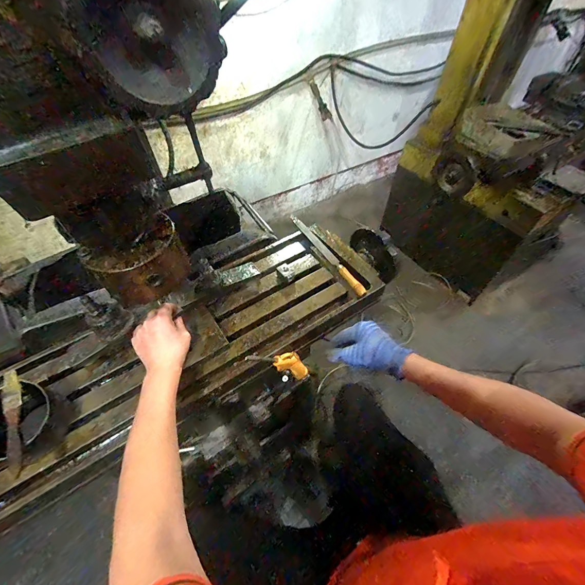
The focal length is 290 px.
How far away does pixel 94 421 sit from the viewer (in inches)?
19.34

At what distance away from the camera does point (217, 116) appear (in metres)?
1.443

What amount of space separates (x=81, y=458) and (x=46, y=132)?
1.505 feet

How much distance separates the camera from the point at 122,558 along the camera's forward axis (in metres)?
0.238

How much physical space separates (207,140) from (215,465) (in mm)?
1494

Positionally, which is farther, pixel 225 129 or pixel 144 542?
pixel 225 129

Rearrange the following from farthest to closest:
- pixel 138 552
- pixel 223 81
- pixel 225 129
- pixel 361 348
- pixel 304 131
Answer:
pixel 304 131
pixel 225 129
pixel 223 81
pixel 361 348
pixel 138 552

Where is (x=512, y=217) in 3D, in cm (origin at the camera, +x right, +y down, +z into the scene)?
(81.5, -28.0, 109.1)

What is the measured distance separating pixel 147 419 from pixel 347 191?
223.9 cm

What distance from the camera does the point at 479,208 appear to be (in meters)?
1.179

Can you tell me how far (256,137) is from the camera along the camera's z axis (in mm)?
1649

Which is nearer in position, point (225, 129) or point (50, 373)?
point (50, 373)

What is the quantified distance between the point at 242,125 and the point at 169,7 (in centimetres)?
151.1

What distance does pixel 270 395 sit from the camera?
2.087 feet

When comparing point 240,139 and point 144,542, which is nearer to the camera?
point 144,542

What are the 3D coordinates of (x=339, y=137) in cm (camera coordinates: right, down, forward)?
(30.9, -101.8, 192.2)

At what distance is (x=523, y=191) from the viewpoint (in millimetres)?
1011

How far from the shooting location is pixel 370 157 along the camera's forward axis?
87.26 inches

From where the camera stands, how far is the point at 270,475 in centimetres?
59.1

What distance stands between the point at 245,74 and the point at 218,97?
0.529ft

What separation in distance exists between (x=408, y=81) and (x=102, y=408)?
2.477 m

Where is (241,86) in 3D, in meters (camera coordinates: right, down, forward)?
(-0.249, -0.994, 1.411)

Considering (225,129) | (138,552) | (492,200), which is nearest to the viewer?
(138,552)
